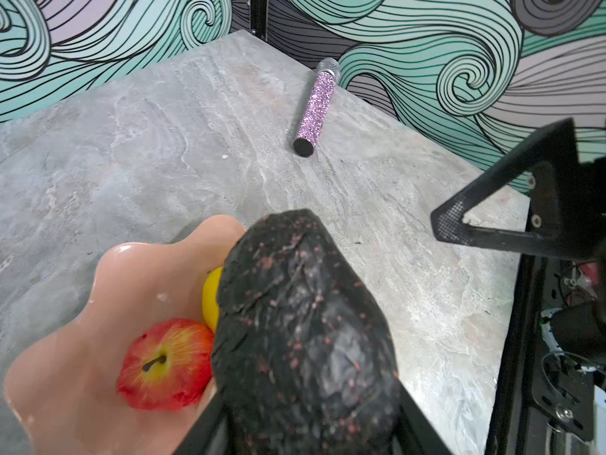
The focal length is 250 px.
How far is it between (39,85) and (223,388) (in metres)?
0.563

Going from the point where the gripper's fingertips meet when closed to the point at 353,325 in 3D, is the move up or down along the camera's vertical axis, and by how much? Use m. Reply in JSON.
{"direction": "up", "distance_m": 0.030}

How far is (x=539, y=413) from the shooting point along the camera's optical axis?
268 millimetres

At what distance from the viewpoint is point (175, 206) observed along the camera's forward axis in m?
0.341

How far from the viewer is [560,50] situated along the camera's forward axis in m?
0.396

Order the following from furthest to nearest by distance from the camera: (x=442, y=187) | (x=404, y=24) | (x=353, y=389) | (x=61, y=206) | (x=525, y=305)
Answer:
(x=404, y=24)
(x=442, y=187)
(x=525, y=305)
(x=61, y=206)
(x=353, y=389)

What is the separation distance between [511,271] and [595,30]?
345mm

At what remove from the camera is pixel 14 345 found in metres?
0.239

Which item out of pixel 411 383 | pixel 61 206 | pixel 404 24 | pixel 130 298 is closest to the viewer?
pixel 130 298

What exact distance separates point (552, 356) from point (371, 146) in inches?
14.77

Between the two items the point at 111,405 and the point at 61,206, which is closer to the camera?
the point at 111,405

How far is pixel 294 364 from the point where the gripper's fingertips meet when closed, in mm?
40

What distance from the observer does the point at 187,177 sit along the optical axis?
369 millimetres

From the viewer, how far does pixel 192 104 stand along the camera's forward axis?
1.481 feet

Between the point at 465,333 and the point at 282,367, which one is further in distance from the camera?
the point at 465,333

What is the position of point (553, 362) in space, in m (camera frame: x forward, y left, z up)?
(0.293, -0.300, -0.151)

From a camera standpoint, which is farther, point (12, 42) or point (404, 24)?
point (404, 24)

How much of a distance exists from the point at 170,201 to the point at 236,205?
0.281ft

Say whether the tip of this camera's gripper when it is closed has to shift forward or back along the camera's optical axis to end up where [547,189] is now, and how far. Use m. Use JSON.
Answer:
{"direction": "forward", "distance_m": 0.036}

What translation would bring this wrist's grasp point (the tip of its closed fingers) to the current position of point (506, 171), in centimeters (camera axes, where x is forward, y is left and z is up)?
(3.3, -10.1, 7.9)

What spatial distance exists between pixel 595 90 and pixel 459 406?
499mm

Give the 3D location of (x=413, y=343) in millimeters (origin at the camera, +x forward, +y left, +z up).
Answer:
(293, -130, -127)

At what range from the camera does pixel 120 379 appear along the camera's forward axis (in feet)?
0.604

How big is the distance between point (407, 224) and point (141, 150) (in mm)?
407

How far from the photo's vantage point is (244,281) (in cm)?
6.7

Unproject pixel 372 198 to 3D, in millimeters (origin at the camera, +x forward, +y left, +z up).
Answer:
(403, -111, 43)

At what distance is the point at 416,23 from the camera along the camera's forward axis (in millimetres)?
480
